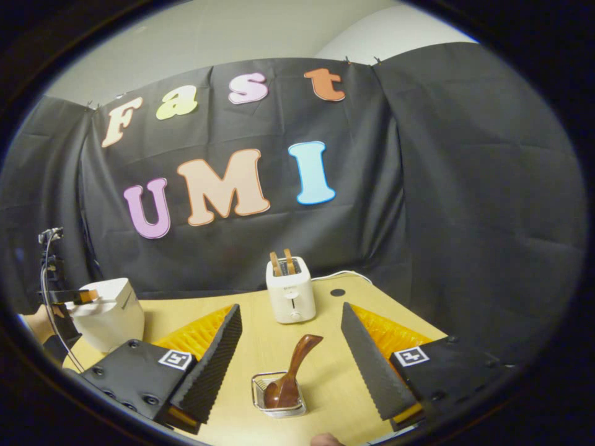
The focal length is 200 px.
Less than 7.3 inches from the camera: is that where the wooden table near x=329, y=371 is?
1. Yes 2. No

2

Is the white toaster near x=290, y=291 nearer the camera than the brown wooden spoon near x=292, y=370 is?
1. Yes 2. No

2

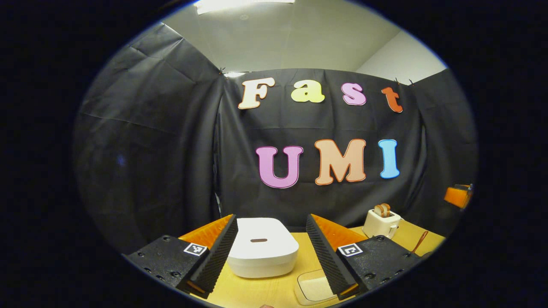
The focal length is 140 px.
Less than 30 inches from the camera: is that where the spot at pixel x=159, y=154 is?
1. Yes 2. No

1

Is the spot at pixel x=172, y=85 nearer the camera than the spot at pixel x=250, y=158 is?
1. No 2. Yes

2

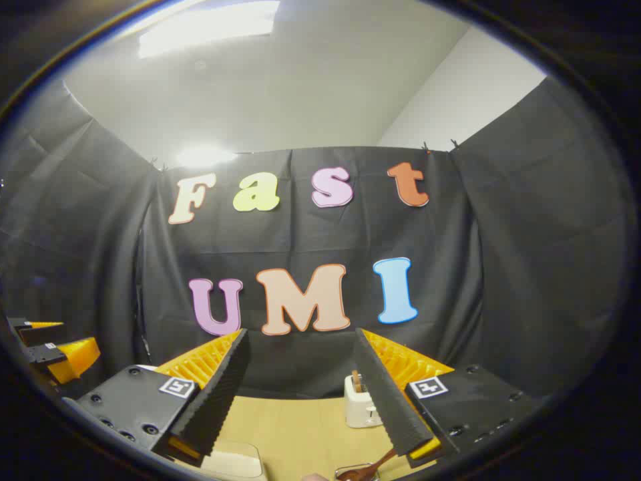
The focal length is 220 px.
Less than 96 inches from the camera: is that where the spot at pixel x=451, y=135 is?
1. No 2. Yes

2

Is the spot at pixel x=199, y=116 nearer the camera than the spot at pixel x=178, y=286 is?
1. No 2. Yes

1

